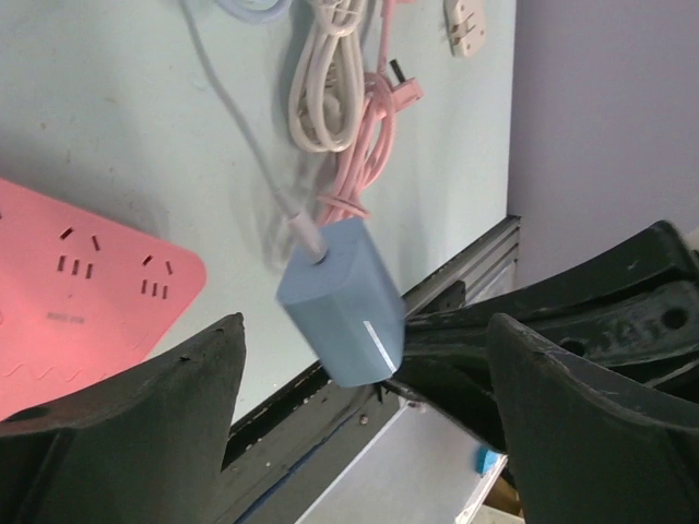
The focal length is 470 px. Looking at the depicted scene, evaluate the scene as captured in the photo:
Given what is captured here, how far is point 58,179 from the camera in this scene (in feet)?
0.784

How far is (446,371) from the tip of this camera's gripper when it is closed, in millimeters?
52

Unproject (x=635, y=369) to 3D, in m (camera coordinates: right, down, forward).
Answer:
(0.092, 0.035, 0.147)

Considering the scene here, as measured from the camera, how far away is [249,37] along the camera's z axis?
1.009ft

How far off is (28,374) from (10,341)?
0.016m

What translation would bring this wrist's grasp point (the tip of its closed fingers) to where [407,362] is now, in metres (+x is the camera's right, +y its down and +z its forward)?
(0.018, 0.020, 0.032)

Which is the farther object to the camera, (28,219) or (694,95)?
(694,95)

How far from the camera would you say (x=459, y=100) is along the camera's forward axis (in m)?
0.537

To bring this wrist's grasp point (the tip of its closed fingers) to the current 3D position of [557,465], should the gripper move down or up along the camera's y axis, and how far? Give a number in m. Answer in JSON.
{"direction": "down", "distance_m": 0.021}

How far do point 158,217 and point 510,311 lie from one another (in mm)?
211

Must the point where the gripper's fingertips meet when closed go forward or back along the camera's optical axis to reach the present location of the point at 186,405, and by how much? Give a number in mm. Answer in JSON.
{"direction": "back", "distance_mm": 49}

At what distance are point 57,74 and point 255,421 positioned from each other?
279 millimetres

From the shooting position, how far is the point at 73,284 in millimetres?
216

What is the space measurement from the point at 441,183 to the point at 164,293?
375 millimetres

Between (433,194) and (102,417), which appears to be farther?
(433,194)

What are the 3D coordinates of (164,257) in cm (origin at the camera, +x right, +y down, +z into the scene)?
(-10.0, -0.3, 25.9)

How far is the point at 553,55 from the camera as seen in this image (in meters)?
0.636

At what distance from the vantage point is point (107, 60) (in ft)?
0.805

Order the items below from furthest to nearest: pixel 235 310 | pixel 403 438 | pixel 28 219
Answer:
pixel 403 438 > pixel 235 310 > pixel 28 219

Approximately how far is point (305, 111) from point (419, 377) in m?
0.226

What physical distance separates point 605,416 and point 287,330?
33.9cm

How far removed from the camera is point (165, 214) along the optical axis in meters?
0.289

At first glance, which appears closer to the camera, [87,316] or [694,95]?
[87,316]

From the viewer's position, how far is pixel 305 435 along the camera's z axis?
0.437m

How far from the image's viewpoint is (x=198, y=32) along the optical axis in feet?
0.918

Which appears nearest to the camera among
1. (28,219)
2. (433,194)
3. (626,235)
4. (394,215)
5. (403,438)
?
(28,219)

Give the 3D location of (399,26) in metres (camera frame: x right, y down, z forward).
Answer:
(0.045, -0.214, 0.423)
